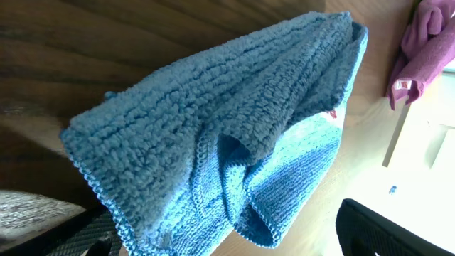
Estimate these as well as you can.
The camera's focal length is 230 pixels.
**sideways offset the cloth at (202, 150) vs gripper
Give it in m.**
Left: 0.007 m

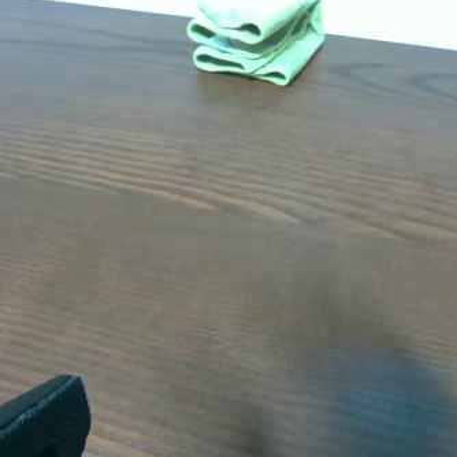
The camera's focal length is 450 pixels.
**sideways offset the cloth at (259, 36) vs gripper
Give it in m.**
Left: 0.028 m

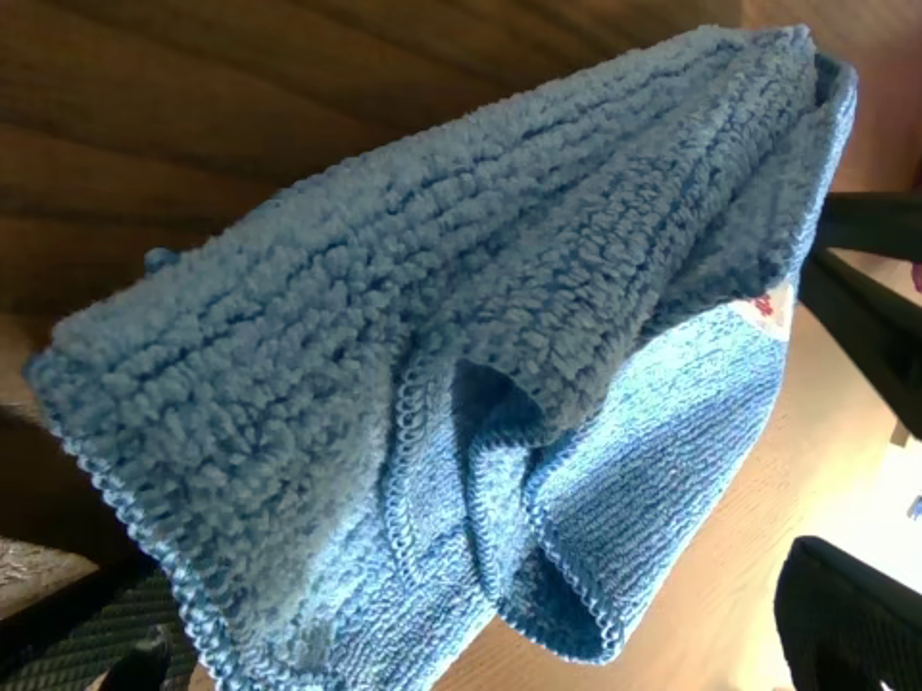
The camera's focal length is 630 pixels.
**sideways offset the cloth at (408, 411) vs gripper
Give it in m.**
Left: 0.008 m

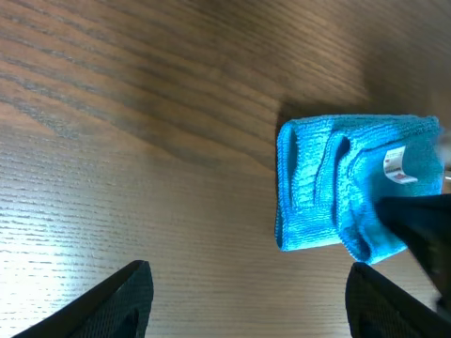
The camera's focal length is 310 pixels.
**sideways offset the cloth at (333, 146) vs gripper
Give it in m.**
Right: 0.065 m

